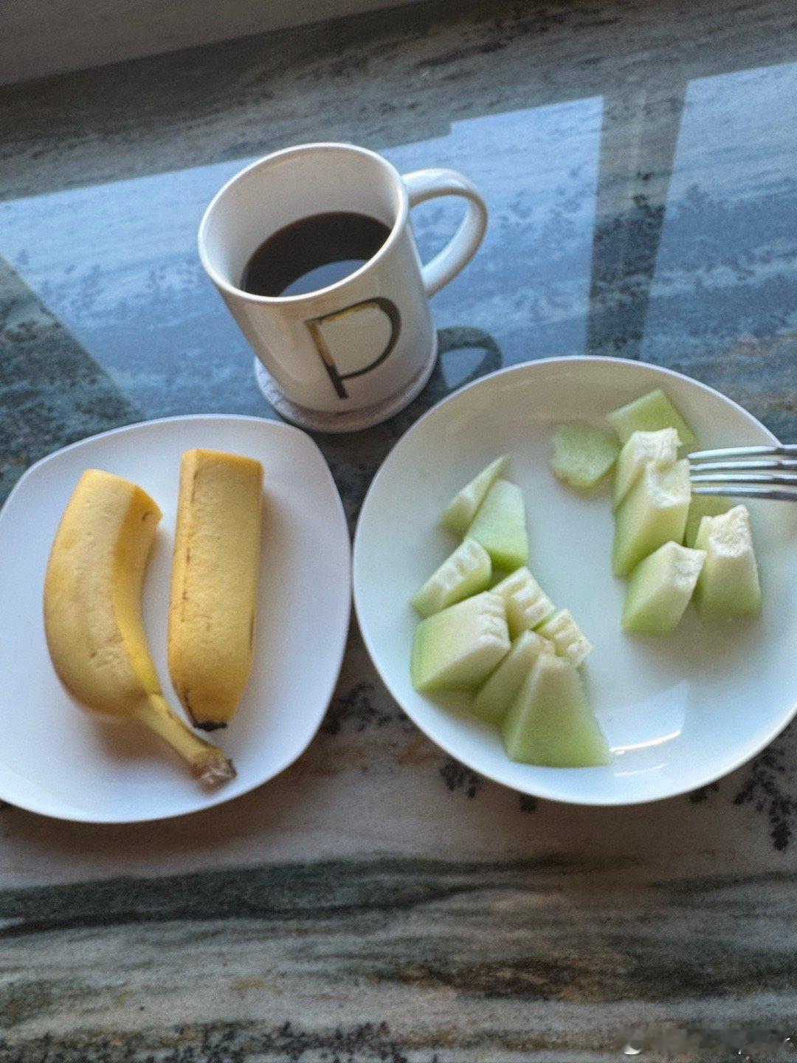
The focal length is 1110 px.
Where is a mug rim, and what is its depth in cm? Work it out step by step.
Pixel: (263, 166)
Edge pixels: (201, 261), (403, 181)
Apparent size = √((403 − 201)² + (261 − 181)²) = 217 px
Real size ≈ 8.6 cm
Depth = focal length × real size / apparent size = 1110 × 8.6 / 217 = 44.0 cm
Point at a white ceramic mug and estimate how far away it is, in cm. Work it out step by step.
Pixel: (356, 311)
Edge pixels: (318, 144), (359, 427)
Apparent size = √((359 − 318)² + (427 − 144)²) = 286 px
Real size ≈ 11.8 cm
Depth = focal length × real size / apparent size = 1110 × 11.8 / 286 = 45.8 cm
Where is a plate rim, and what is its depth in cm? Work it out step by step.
Pixel: (419, 724)
Edge pixels: (508, 367), (598, 807)
Apparent size = √((598 − 508)² + (807 − 367)²) = 449 px
Real size ≈ 16.5 cm
Depth = focal length × real size / apparent size = 1110 × 16.5 / 449 = 40.8 cm
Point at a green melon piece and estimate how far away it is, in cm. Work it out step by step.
Pixel: (553, 720)
Edge pixels: (536, 658), (572, 766)
Apparent size = √((572 − 536)² + (766 − 658)²) = 114 px
Real size ≈ 4.4 cm
Depth = focal length × real size / apparent size = 1110 × 4.4 / 114 = 42.8 cm
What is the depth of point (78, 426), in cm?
54.9
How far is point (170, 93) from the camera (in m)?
0.62
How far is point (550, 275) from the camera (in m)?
0.54
